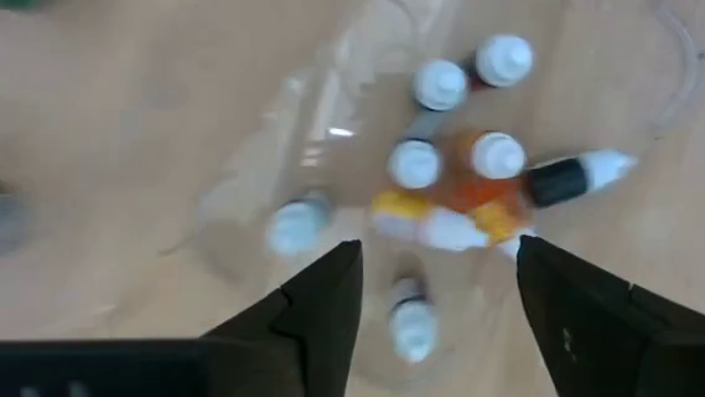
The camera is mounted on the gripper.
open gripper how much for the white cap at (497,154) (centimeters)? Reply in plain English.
The physical width of the white cap at (497,154) comes out to 1.9 cm.
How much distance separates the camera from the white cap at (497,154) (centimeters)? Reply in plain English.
Relative to the camera, the white cap at (497,154) sits at a depth of 13.9 cm.
